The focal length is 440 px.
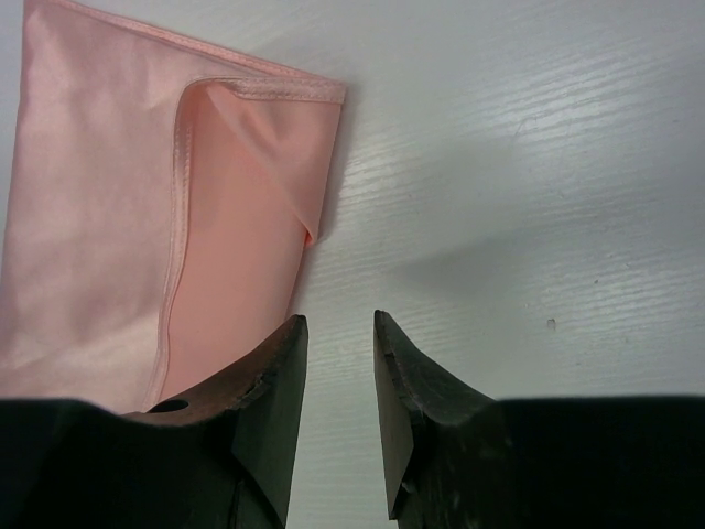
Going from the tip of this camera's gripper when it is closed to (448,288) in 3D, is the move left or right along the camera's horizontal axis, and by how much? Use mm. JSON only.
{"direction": "right", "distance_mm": 48}

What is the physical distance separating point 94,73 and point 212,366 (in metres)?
0.164

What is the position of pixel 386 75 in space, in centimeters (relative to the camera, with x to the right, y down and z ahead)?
(1.3, -8.1, 18.3)

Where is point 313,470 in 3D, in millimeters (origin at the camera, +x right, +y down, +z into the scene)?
(-23, 112, 241)

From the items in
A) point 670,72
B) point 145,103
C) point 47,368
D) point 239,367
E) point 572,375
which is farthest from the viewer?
point 47,368

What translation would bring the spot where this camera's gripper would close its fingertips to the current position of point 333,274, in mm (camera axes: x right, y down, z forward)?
(-5, -16, 62)

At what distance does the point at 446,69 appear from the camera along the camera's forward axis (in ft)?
0.579

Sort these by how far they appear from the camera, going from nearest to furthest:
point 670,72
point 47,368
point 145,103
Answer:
point 670,72 < point 145,103 < point 47,368

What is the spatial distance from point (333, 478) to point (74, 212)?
20.8 centimetres

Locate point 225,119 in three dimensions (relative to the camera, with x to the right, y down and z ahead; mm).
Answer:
(-58, -66, 193)

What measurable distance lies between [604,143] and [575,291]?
60 millimetres

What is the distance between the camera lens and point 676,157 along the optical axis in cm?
16.3

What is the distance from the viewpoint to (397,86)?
18.3cm

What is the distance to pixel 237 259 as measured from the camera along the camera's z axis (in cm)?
22.2

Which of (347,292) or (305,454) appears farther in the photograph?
(305,454)

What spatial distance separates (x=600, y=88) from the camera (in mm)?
164

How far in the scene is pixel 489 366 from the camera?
0.201 metres

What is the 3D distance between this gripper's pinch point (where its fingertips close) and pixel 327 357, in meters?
0.078

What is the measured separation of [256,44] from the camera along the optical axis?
0.638 feet

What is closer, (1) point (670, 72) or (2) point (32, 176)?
(1) point (670, 72)

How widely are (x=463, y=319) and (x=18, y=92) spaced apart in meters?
0.264

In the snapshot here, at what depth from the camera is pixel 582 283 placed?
0.182 meters

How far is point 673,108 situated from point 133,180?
24.4cm

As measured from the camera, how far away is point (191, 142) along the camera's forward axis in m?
0.213

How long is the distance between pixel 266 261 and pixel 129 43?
0.411ft

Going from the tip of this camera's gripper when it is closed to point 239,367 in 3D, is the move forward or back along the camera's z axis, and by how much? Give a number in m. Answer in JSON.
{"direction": "back", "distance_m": 0.052}

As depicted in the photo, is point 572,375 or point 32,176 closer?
point 572,375
